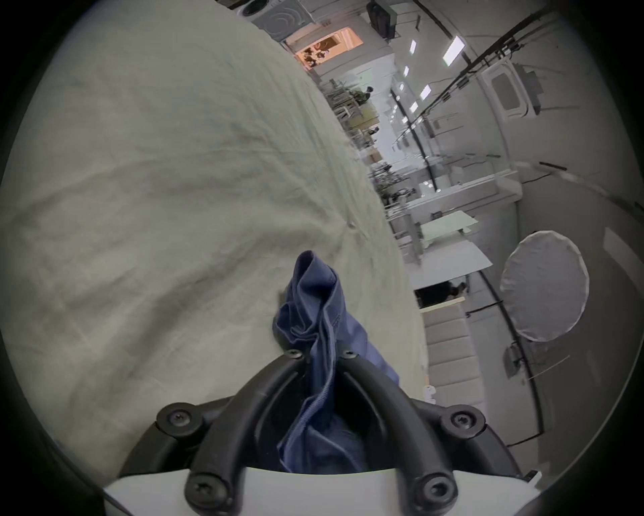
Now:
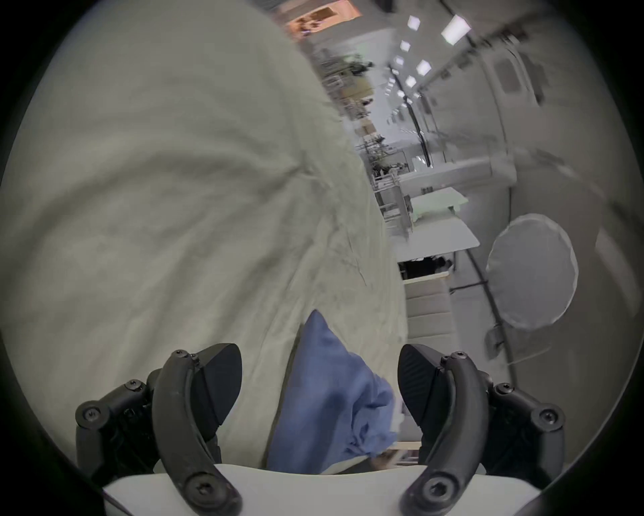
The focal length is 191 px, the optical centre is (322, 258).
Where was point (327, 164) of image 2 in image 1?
[359, 213]
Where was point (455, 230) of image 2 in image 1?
[466, 252]
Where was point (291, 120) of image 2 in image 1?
[330, 175]
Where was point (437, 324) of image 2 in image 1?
[457, 349]
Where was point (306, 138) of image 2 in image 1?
[343, 191]
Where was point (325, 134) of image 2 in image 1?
[353, 181]
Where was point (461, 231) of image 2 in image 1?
[472, 253]
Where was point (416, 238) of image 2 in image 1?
[429, 264]
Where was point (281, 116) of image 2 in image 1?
[324, 173]
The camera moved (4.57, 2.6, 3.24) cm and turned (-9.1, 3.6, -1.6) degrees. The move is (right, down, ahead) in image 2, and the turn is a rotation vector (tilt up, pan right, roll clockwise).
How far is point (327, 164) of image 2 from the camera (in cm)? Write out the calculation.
Match in image 1: (359, 213)
Lens distortion: too large to triangulate
Estimated depth ≈ 32.4 cm
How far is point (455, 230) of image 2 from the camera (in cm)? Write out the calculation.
Match in image 1: (466, 252)
Lens distortion: too large to triangulate
Estimated depth ≈ 329.3 cm
